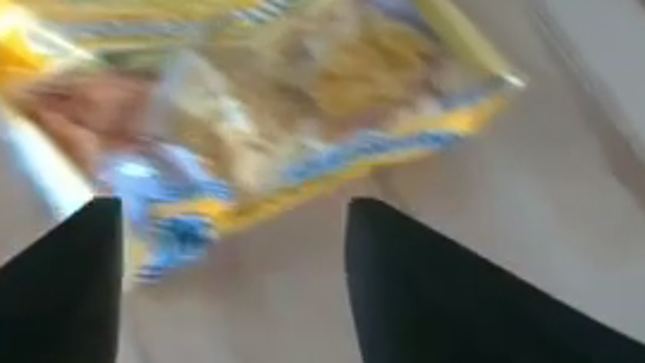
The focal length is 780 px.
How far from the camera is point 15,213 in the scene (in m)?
0.186

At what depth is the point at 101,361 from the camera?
86 millimetres

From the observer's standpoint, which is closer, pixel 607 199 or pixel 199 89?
pixel 199 89

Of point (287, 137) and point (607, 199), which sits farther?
point (607, 199)

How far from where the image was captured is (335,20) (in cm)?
20.2

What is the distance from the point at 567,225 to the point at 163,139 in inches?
4.83

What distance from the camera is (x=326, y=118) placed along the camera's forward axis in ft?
0.607

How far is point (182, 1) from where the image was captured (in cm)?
19.3

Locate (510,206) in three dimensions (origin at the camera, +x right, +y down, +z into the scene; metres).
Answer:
(0.051, 0.006, 0.233)

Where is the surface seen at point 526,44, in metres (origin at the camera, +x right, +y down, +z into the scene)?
(0.065, -0.046, 0.267)

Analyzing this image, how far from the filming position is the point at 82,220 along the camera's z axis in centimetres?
9.2

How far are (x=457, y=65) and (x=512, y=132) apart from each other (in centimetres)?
4.6

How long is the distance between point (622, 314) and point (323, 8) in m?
0.113

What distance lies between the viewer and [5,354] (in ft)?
0.197

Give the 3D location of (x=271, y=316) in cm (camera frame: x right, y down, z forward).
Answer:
(-1.3, 3.3, 19.4)

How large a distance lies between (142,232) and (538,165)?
0.416ft

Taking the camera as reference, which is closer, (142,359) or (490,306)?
(490,306)

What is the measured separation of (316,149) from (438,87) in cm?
4.0

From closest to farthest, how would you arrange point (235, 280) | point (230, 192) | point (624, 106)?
point (230, 192) < point (235, 280) < point (624, 106)

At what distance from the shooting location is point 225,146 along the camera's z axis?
6.87 inches

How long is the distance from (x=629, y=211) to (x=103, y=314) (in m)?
0.194

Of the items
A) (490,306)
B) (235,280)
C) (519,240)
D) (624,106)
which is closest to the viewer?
(490,306)

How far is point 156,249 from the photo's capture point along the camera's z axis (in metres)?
0.171
